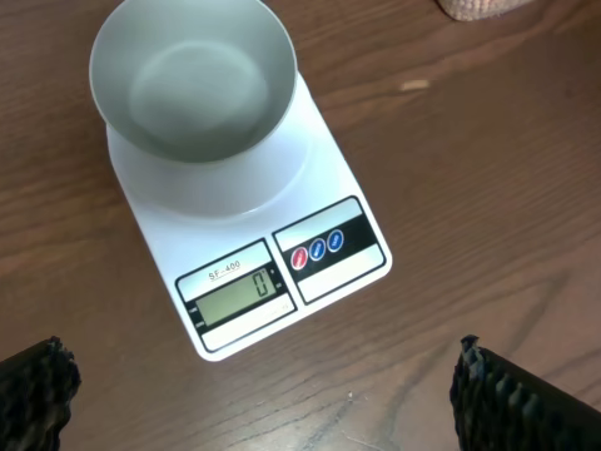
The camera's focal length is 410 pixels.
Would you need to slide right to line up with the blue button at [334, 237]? yes
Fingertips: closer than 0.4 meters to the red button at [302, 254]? yes
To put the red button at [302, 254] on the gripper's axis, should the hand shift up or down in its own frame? For pointing at the red button at [302, 254], the required vertical shift in the end effector's frame is down.
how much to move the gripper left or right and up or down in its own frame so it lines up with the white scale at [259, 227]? It's 0.005 meters left and 0.053 meters down in the gripper's frame.
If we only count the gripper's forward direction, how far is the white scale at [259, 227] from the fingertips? It's 0.182 meters.
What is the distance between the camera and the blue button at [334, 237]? About 0.289 meters from the camera.
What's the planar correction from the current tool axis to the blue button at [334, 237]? Move 0.048 meters right and 0.062 meters down.
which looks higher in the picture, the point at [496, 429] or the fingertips The fingertips are higher in the picture.
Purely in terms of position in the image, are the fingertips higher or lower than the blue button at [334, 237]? The fingertips are lower in the image.
